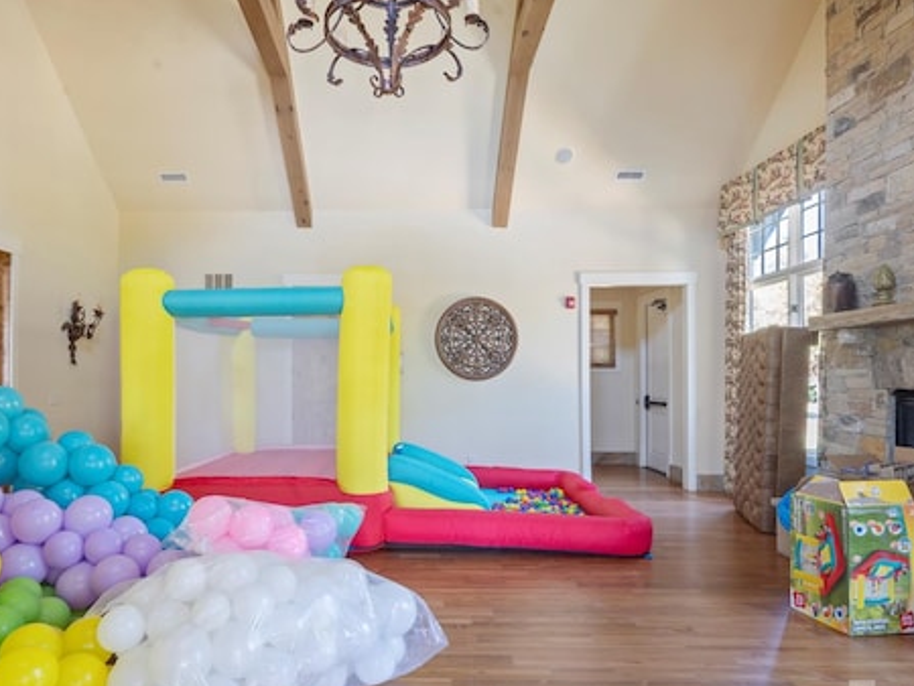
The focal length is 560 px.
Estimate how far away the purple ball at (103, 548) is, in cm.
230.0
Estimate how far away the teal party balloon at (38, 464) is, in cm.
244.7
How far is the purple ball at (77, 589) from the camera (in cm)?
219.3
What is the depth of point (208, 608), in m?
1.738
